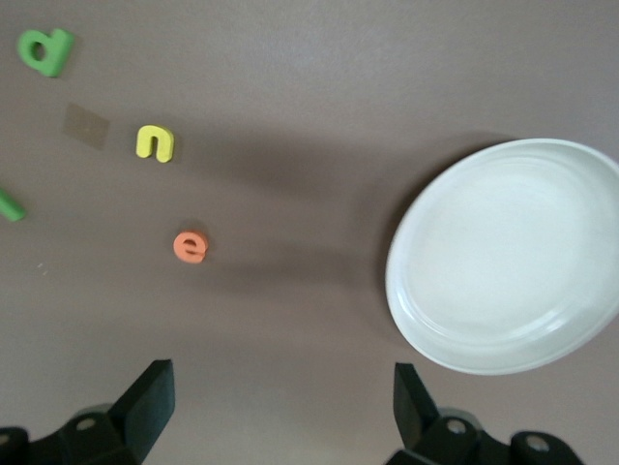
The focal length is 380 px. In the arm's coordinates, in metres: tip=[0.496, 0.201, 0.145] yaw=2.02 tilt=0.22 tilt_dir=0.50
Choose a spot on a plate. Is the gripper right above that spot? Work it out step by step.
Plate: at (504, 259)
Going straight down, the gripper lands at: (294, 247)
Offset right in the image ≈ 0.172 m
Offset up in the image ≈ -0.012 m
Image right, in the arm's axes = (cos(yaw), sin(yaw)) = (cos(2.02), sin(2.02)) = (-0.434, 0.901)
Image up, in the arm's axes = (-sin(yaw), cos(yaw)) = (-0.901, -0.434)
Move = offset right * image right + offset up * image up = 0.172 * (-0.434, 0.901) + (-0.012) * (-0.901, -0.434) = (-0.064, 0.160) m
Target = tip + move = (0.496, 0.201) + (-0.064, 0.160) = (0.432, 0.361) m
Distance to move = sqrt((-0.064)^2 + 0.160^2) = 0.172 m
Lined up (within 0.02 m)? 0.172 >= 0.02, so no
